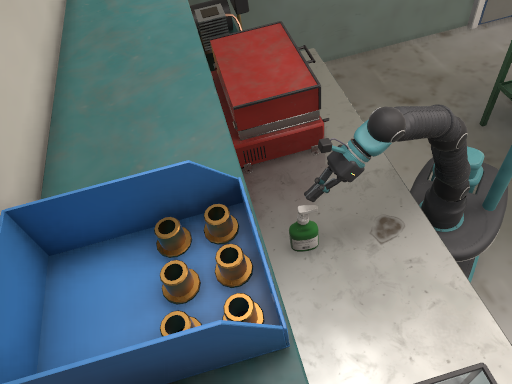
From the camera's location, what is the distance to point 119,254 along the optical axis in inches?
15.10

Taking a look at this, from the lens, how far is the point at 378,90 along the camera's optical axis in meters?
2.848

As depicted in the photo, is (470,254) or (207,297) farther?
(470,254)

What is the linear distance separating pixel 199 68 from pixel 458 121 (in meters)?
0.826

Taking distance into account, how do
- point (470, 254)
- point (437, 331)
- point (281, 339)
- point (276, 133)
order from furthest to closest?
point (470, 254) > point (276, 133) > point (437, 331) > point (281, 339)

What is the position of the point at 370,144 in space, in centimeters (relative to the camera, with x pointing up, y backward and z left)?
(10.3, -88.9, -24.9)

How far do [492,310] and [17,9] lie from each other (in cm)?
200.3

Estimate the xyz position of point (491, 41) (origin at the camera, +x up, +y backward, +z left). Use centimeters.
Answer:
(112.0, -304.2, -175.2)

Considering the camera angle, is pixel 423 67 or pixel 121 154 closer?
pixel 121 154

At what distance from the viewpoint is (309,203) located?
4.014ft

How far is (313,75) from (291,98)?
0.101 meters

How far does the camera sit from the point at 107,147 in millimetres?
488

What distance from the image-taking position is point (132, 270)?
371 mm

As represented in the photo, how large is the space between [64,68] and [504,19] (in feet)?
11.844

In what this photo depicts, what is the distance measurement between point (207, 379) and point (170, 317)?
53mm

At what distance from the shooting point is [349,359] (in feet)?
3.047

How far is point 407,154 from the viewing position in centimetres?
244.0

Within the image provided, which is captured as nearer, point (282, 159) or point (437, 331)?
point (437, 331)

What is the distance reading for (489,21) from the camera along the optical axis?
10.445ft

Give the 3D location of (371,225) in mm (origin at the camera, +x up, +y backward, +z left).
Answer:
(-94, -1147, -324)

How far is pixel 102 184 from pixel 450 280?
93.8 centimetres

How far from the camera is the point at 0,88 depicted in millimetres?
437

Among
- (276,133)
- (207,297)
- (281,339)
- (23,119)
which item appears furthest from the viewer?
(276,133)
